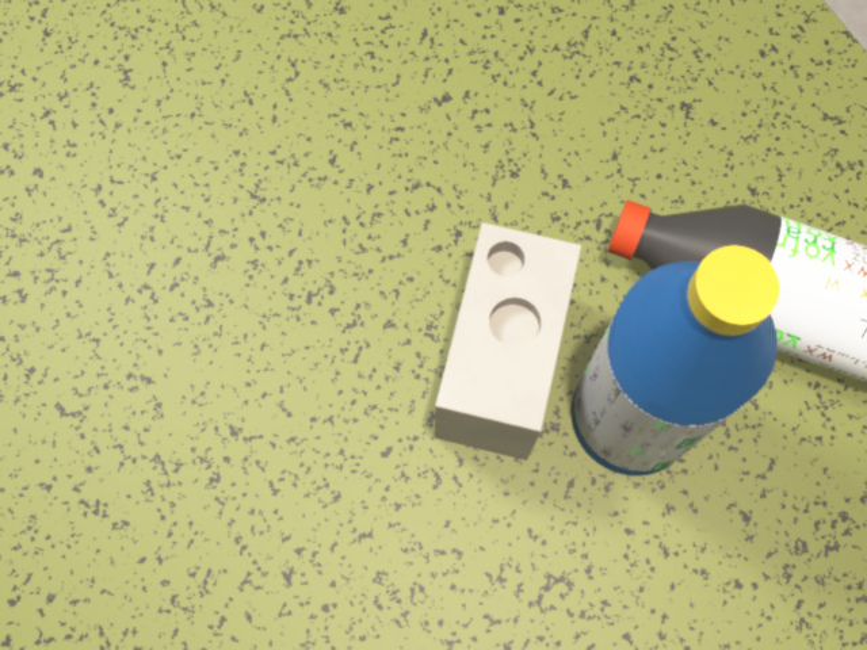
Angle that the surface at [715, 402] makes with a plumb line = 27 deg
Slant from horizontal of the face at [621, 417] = 90 deg
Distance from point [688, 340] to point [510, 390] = 11.6 cm
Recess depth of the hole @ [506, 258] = 1.3 cm
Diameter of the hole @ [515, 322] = 2.5 cm
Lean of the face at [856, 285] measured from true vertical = 86 deg
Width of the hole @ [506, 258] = 1.9 cm
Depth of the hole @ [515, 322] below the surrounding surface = 1.1 cm
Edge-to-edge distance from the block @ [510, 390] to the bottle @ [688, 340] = 1.7 cm
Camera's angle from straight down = 19 deg
